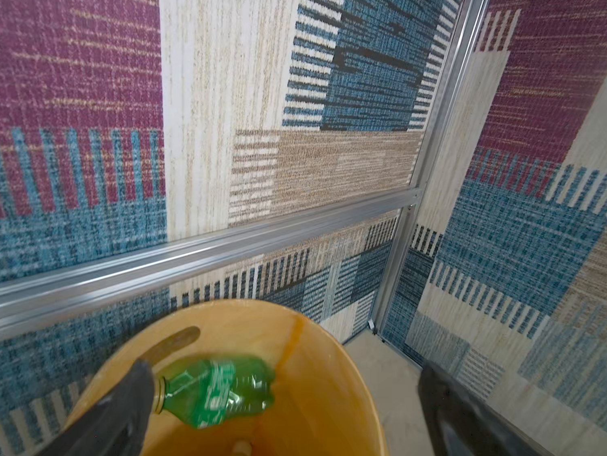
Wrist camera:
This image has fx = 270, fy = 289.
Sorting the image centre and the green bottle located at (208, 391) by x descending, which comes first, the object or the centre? the centre
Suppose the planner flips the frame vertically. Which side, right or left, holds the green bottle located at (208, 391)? left
